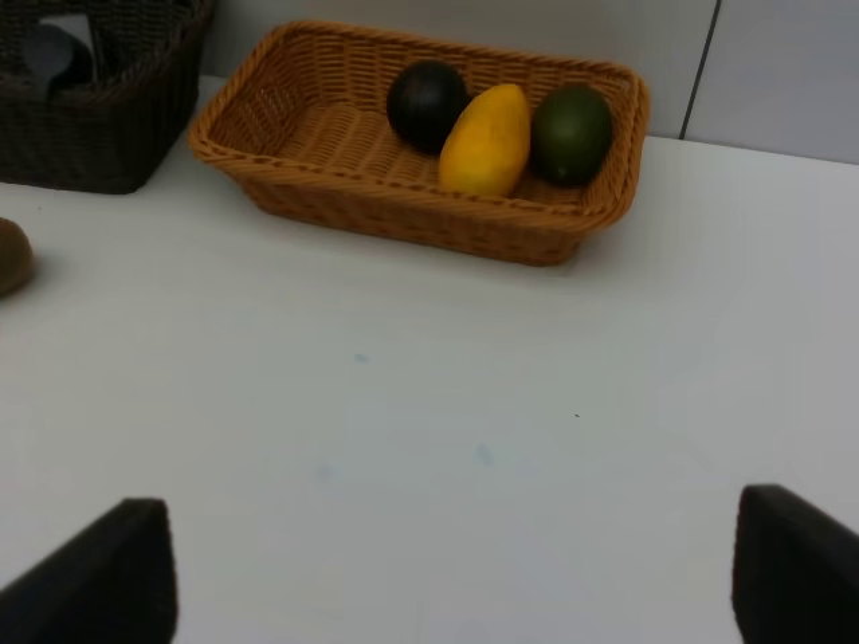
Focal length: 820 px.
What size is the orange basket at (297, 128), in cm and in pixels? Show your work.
Real span ≈ 29.7 cm
Opposite edges: (204, 110), (638, 174)
Span in the image = √((638 − 204)² + (174 − 110)²) = 439 px
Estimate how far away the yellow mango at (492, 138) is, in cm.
56.4
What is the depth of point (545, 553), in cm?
41.3
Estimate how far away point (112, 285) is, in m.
0.526
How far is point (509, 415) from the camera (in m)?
0.470
